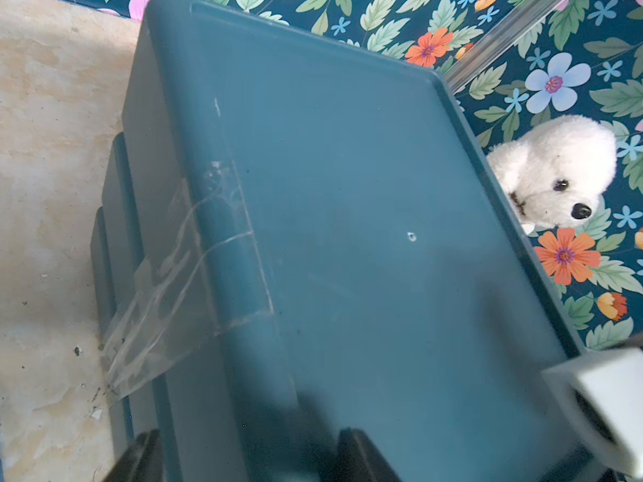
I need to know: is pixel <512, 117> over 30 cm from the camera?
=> Yes.
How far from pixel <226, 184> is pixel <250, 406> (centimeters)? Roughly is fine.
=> 6 cm.
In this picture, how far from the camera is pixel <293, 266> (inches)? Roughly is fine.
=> 5 in.
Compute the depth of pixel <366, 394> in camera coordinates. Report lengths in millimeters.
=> 114 mm.
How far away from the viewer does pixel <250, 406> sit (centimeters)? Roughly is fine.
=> 9 cm.
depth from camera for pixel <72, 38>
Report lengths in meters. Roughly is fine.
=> 0.35 m.
